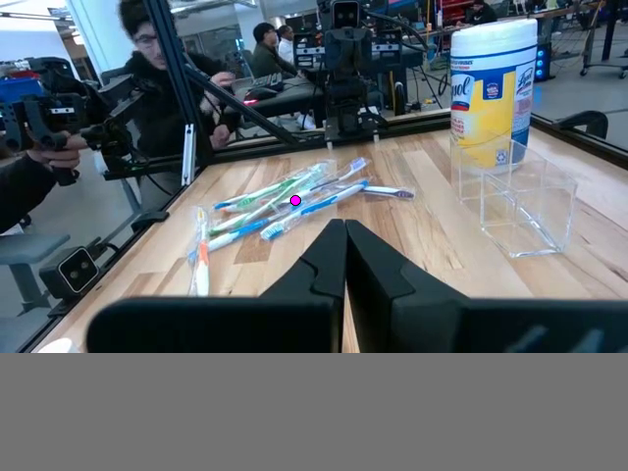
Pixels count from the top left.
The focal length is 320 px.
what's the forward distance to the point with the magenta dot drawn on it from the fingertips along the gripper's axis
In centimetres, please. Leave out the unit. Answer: 35.0
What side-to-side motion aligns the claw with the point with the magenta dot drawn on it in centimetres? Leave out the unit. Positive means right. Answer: -3.9
